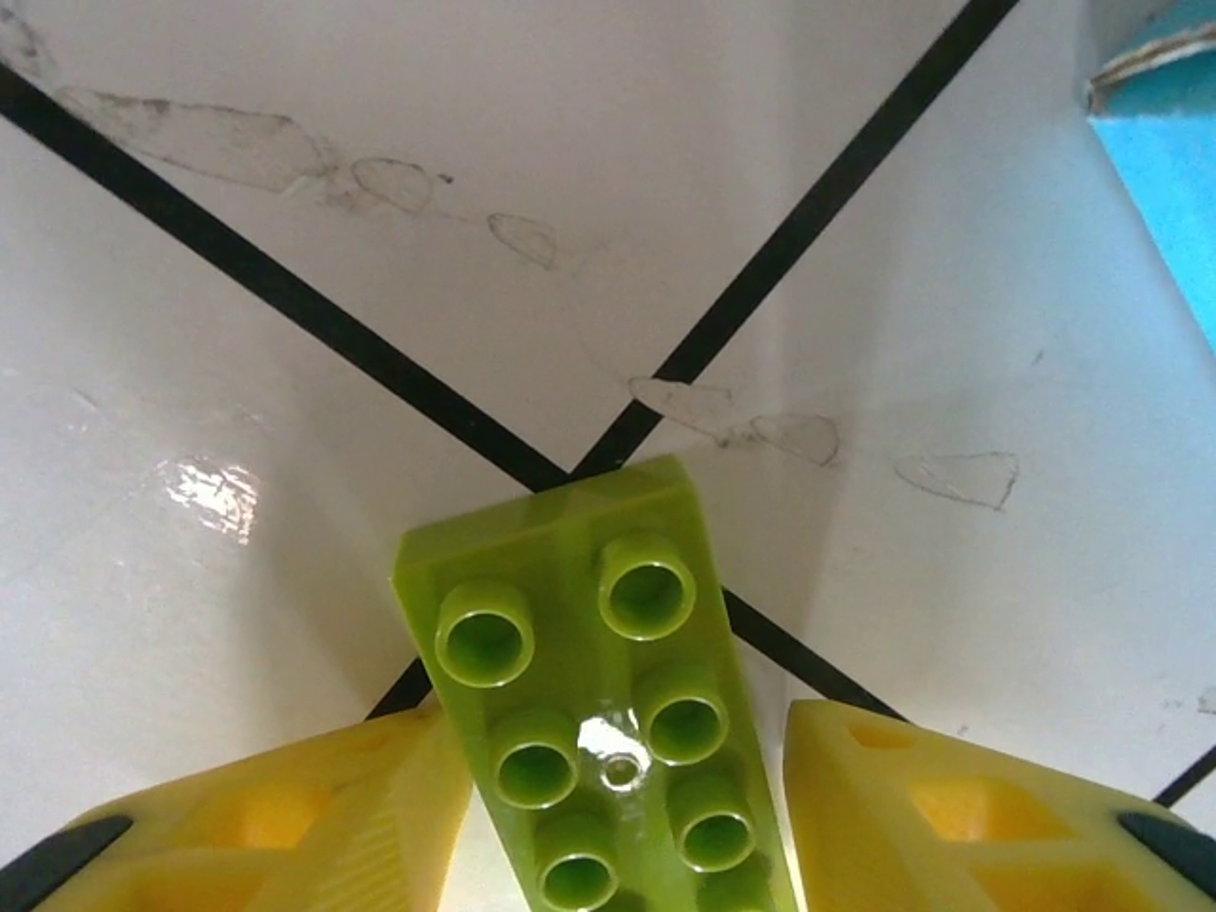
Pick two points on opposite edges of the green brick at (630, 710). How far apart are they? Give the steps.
True size ≈ 3.2 cm
Endpoints: (469, 754), (742, 681)
Size in pixels = √((742 − 469)² + (754 − 681)²) = 283 px
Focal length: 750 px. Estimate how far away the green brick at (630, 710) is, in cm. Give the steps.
Distance = focal length × true size / size in pixels = 750 × 3.2 / 283 = 8.5 cm
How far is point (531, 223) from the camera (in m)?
0.072
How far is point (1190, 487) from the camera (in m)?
0.091
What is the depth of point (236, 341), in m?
0.073
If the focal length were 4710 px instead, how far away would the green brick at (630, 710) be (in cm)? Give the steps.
Distance = focal length × true size / size in pixels = 4710 × 3.2 / 283 = 53.3 cm
